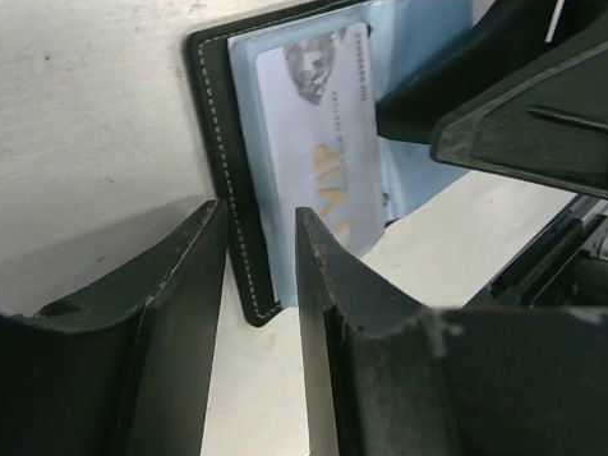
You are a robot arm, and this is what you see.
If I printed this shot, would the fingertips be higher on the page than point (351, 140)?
No.
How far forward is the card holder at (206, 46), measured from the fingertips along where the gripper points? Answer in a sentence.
Counting only the direction the gripper points, the card holder at (206, 46) is ahead of the jaw tips by 3.5cm.
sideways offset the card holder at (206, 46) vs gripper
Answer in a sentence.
Compared with the fingertips, the card holder at (206, 46) sits off to the side by 1.6cm left.
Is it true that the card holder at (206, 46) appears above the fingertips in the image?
Yes.
